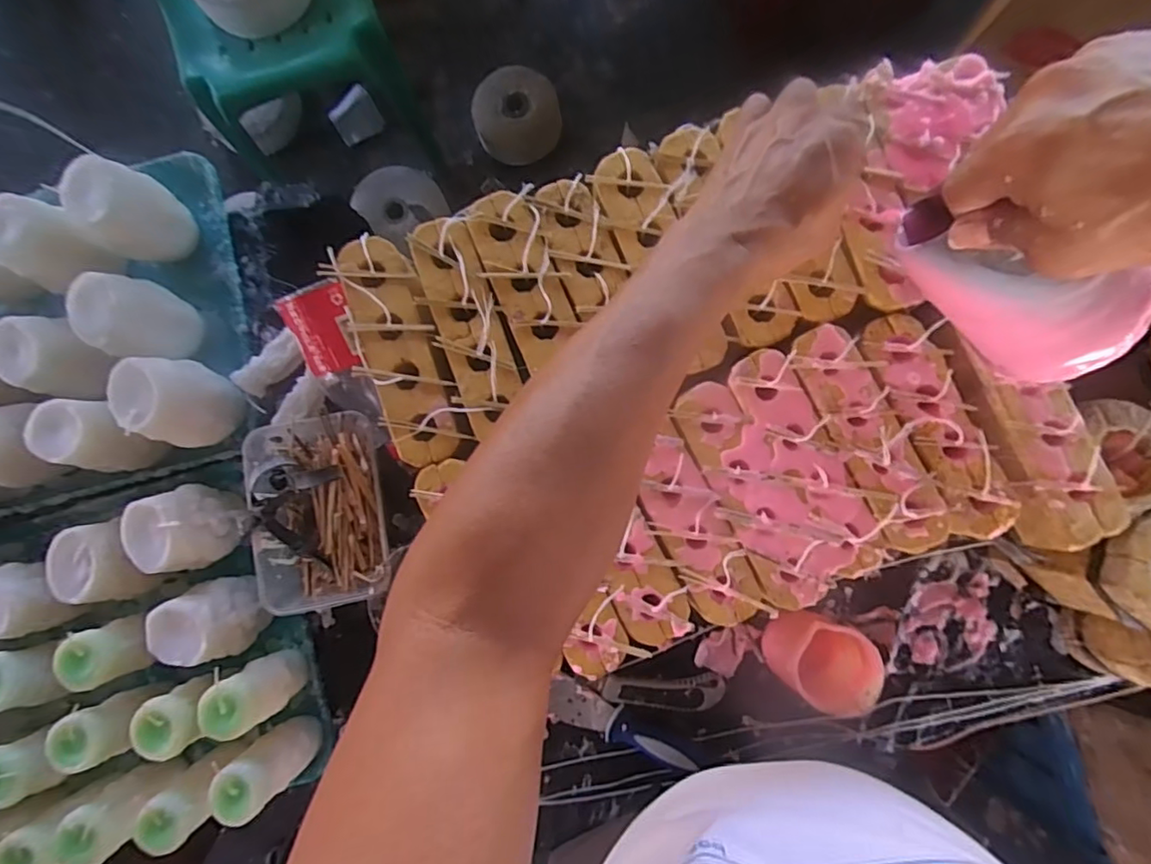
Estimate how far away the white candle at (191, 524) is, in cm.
59.8
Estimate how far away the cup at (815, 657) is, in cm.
54.8
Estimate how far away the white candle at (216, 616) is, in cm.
58.7
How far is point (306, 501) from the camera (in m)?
0.529
